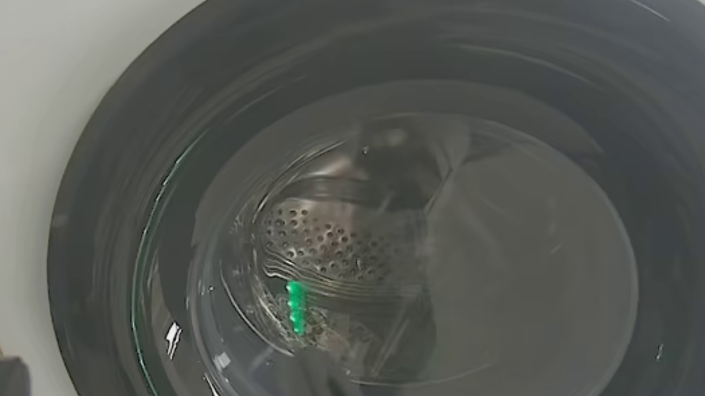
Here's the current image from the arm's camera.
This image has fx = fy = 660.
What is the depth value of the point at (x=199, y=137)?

Around 15.3 inches

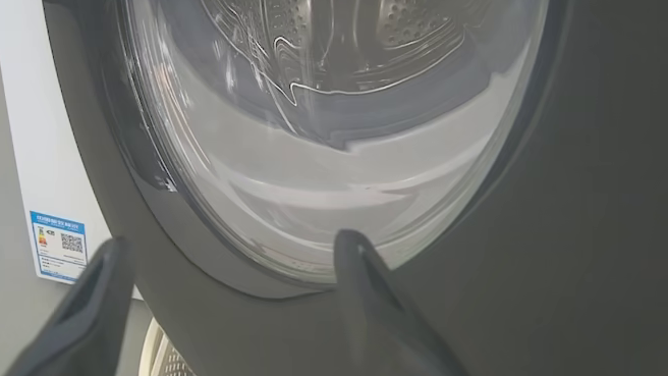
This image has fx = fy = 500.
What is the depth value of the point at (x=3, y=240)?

Around 25.2 inches

